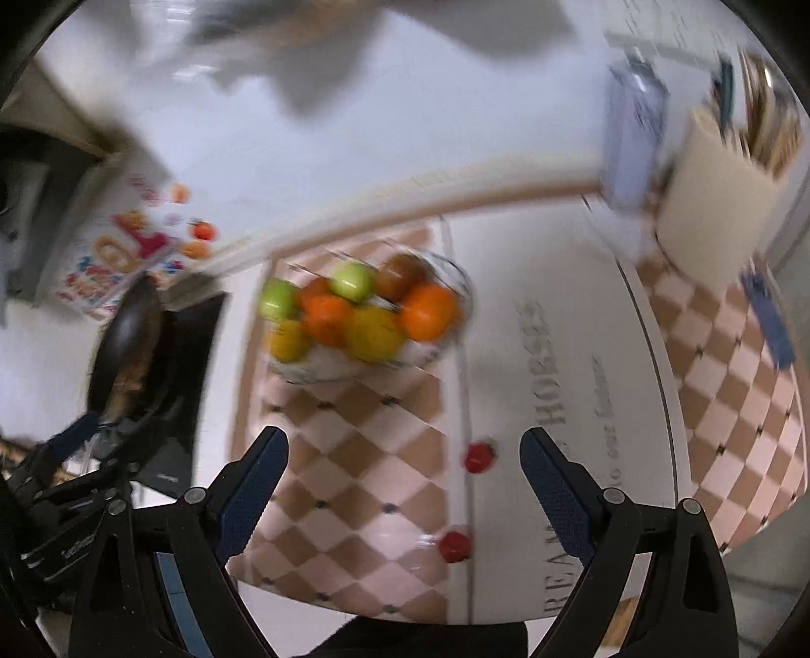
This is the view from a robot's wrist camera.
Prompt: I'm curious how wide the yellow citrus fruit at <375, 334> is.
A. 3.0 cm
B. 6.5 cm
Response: B. 6.5 cm

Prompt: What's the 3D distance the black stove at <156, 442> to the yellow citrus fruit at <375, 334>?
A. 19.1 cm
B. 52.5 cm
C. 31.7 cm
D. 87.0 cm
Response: B. 52.5 cm

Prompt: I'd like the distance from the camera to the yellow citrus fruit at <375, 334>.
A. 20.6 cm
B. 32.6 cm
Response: B. 32.6 cm

